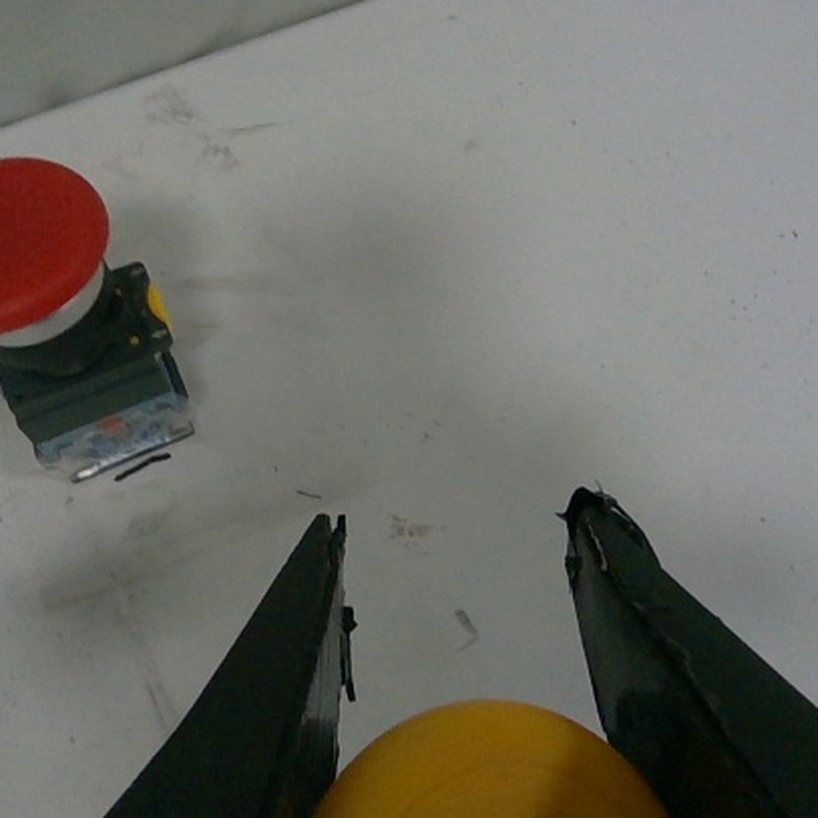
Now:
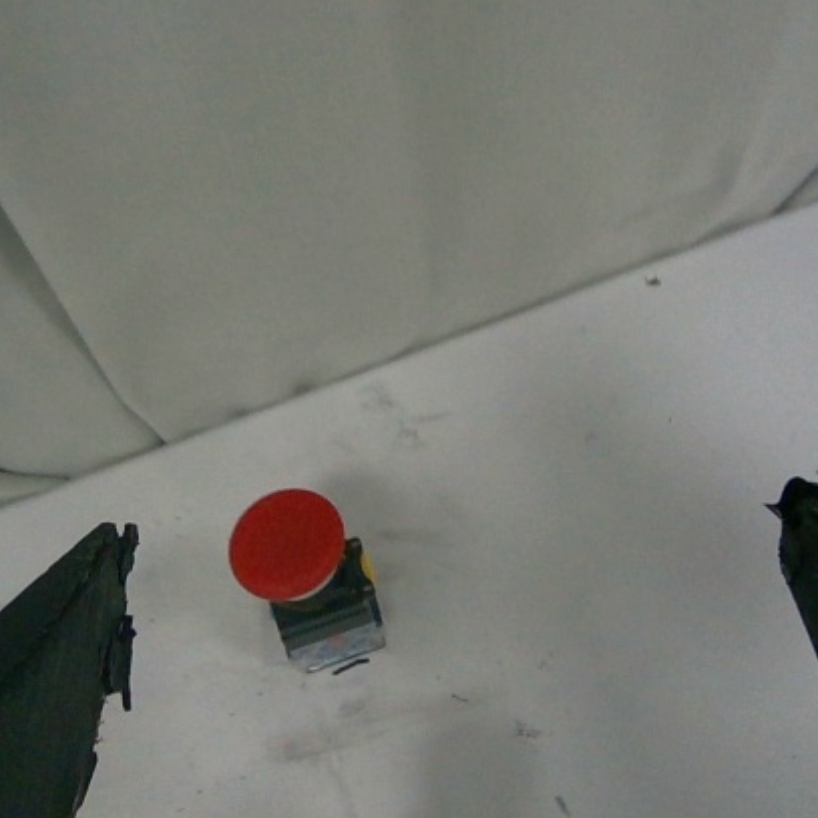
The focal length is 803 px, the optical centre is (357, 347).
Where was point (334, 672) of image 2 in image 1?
[117, 477]
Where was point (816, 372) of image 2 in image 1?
[747, 64]
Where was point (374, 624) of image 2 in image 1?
[174, 397]
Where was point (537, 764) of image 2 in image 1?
[426, 572]
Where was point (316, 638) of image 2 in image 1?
[79, 419]
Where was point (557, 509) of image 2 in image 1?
[433, 236]
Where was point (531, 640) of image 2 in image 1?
[407, 407]
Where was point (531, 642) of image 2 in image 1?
[407, 409]
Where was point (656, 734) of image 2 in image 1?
hidden
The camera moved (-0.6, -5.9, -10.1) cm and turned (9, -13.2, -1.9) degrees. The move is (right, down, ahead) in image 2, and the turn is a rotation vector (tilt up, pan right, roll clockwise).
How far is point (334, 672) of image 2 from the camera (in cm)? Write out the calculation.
In image 1: (117, 477)
Lens distortion: small
Corrected for the turn = (117, 477) rotated by (-9, 13.2, 1.9) degrees = (298, 598)
Parallax in y = 598 - 672 = -74 px
Pixels from centre = 598 - 347 = 251 px
Depth = (focal length × move down - pixels from centre × move ahead) / parallax = (803 × (-5.9) - 251 × (-10.1)) / (-74) = (-4737.7 - (-2535.1)) / (-74) = -2202.6 / (-74) = 29.8 cm
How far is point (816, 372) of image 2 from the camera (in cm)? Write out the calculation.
In image 1: (747, 64)
Lens distortion: small
Corrected for the turn = (747, 64) rotated by (-9, 13.2, 1.9) degrees = (993, 185)
Parallax in y = 185 - 372 = -187 px
Pixels from centre = 185 - 347 = -162 px
Depth = (focal length × move down - pixels from centre × move ahead) / parallax = (803 × (-5.9) - (-162) × (-10.1)) / (-187) = (-4737.7 - 1636.2) / (-187) = -6373.9 / (-187) = 34.1 cm
